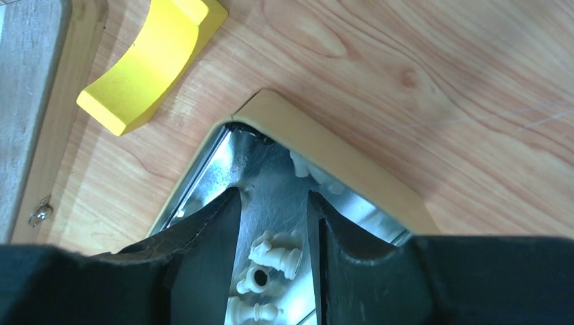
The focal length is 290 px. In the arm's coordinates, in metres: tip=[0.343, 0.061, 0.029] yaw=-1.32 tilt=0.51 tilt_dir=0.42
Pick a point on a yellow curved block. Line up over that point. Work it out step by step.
Yellow curved block: pixel (122, 98)
Spot straight below the gripper: (275, 186)
Offset right in the image: about -0.070 m
Offset up in the image: about 0.051 m
Image right, in the arm's axes = (cos(yaw), sin(yaw)) = (cos(-1.32), sin(-1.32)) = (0.248, -0.969)
Image up, in the arm's axes = (-sin(yaw), cos(yaw)) = (0.969, 0.248)
Move = offset right * image right + offset up * image up = -0.070 * (0.248, -0.969) + 0.051 * (0.969, 0.248) = (0.032, 0.080) m
Goal = tip + move = (0.343, 0.061) + (0.032, 0.080) = (0.375, 0.141) m
Length of the move = sqrt(0.032^2 + 0.080^2) = 0.086 m
Lined up before the move (within 0.02 m)? 0.086 >= 0.02, so no
